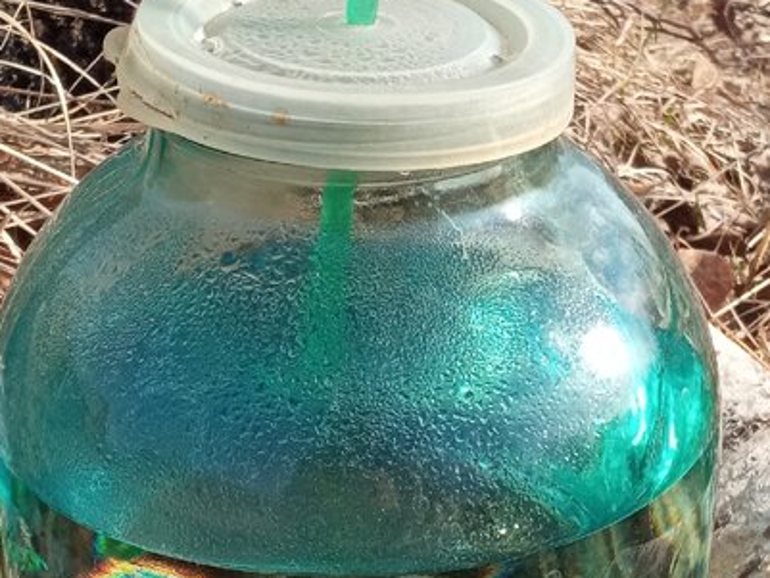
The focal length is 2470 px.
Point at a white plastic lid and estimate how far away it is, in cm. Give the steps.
Pixel: (346, 73)
Edges: (110, 50), (571, 77)
Size in the image = √((571 - 110)² + (77 - 50)²) = 462 px
Actual size ≈ 9.1 cm
Depth = focal length × actual size / size in the image = 2470 × 9.1 / 462 = 48.7 cm
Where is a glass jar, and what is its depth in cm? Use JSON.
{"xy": [360, 517], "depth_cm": 50.3}
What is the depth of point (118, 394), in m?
0.512
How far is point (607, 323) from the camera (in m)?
0.523
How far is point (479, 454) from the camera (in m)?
0.508
